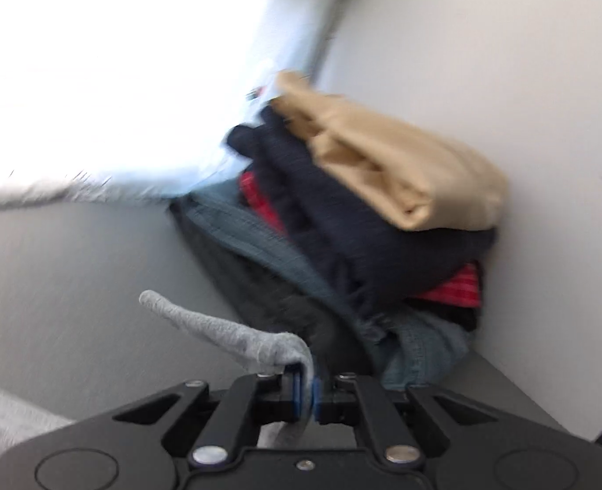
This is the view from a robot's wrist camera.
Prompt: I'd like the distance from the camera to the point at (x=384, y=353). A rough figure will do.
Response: 26 cm

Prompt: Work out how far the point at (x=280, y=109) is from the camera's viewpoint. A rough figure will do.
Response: 32 cm

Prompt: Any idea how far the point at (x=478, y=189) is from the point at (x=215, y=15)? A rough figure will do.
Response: 44 cm

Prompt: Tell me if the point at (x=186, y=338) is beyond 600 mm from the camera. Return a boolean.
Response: false

